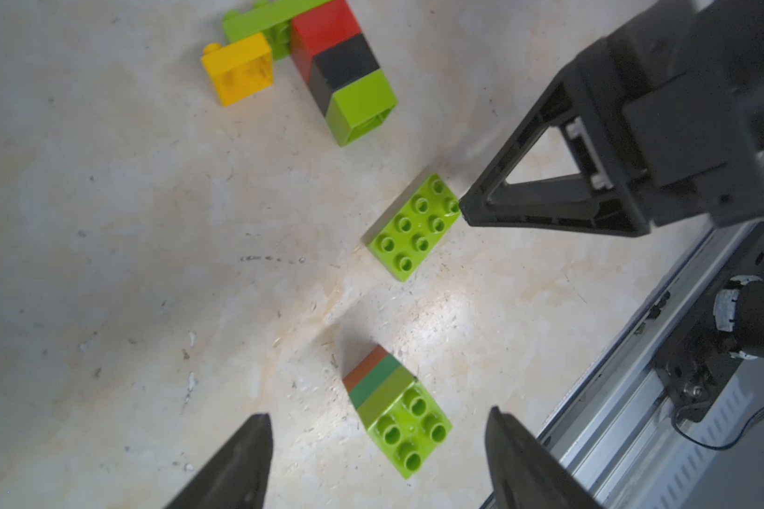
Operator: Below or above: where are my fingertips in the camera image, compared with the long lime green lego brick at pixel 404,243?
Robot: The fingertips appear below the long lime green lego brick at pixel 404,243 in the camera image.
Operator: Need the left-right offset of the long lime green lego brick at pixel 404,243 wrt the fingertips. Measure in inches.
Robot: That's 0.8 inches right.
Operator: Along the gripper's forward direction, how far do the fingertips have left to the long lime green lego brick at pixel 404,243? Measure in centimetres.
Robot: Close to 11.0 centimetres.
